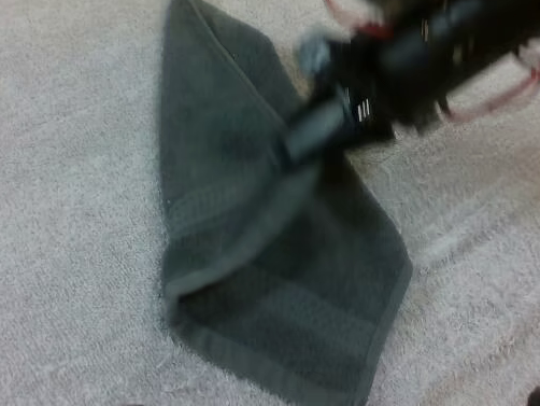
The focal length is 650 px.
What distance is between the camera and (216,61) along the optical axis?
19.54 inches

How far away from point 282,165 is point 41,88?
7.15 inches

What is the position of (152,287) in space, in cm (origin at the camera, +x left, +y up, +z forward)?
(7.2, -5.1, 40.4)

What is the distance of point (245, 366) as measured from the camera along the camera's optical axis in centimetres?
38.4

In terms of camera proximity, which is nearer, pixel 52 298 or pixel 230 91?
pixel 52 298

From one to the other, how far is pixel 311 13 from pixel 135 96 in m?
0.173

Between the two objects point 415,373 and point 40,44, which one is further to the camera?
point 40,44

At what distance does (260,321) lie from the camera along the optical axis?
40.1cm

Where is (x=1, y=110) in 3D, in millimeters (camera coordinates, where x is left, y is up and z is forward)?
(180, 62, 456)

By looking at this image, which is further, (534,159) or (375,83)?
(534,159)

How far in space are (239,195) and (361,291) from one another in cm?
10.3

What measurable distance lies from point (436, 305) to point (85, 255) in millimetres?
225

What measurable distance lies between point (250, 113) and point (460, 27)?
7.23 inches

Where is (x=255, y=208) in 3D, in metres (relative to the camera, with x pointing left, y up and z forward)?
(0.010, -0.004, 0.438)

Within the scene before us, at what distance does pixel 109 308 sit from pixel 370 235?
177mm

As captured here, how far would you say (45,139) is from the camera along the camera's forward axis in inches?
17.72

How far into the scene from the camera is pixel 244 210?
436 mm

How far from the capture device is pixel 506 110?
0.533 metres

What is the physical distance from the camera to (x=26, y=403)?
1.169ft

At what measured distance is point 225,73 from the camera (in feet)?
1.613

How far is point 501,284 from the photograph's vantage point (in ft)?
1.451
